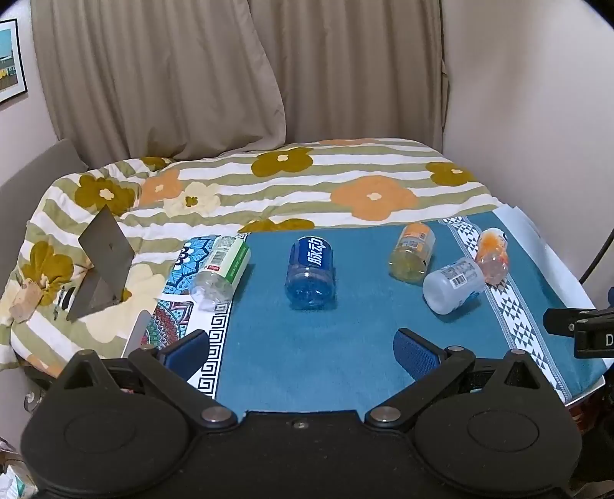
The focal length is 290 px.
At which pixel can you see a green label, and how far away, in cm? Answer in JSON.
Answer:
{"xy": [221, 269], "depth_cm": 38.8}

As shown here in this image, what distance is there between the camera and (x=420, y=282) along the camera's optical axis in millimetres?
406

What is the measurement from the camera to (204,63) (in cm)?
106.7

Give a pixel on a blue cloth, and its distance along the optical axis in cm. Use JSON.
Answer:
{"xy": [345, 346], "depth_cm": 34.7}

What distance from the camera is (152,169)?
1355mm

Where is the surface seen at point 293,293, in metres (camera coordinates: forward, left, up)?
(0.376, 0.011, -0.035)

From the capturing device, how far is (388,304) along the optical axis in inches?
15.26

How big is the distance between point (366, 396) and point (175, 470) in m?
0.293

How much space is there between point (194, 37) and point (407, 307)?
1444mm

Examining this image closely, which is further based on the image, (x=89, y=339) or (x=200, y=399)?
(x=89, y=339)

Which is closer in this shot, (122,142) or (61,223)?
(61,223)

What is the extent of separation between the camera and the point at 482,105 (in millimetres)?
922

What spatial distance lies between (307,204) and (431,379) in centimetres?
89.2

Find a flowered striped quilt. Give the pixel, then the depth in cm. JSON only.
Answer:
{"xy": [307, 184], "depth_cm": 102.0}

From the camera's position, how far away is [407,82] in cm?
122.6

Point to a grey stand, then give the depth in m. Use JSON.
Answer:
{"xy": [104, 265], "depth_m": 0.640}

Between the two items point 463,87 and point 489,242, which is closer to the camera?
point 489,242

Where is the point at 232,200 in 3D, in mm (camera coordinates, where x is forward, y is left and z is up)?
(1026, 255, 248)

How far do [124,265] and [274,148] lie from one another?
0.870 metres

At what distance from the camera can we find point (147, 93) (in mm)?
1142

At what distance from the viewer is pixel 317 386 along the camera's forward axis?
0.312 metres
